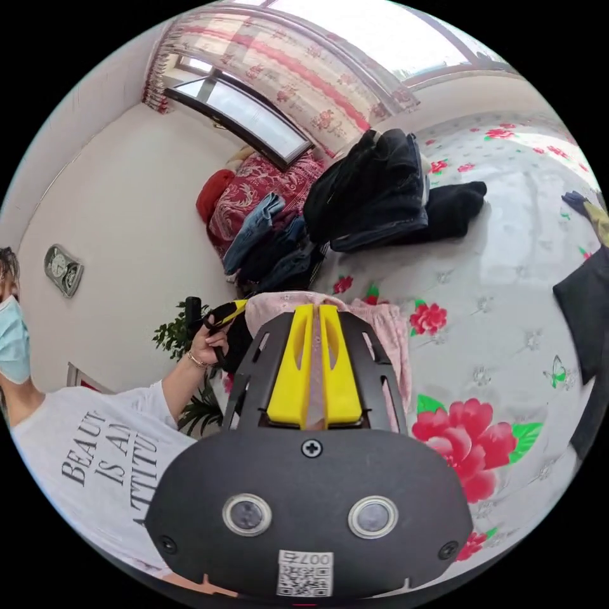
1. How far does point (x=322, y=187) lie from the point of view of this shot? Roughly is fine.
approx. 46 cm
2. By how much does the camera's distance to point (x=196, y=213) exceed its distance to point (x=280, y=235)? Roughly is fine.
approx. 57 cm
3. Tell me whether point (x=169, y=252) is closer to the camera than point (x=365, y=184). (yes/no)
no
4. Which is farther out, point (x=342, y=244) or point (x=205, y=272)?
point (x=205, y=272)
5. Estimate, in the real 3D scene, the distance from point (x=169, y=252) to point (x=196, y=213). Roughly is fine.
approx. 41 cm
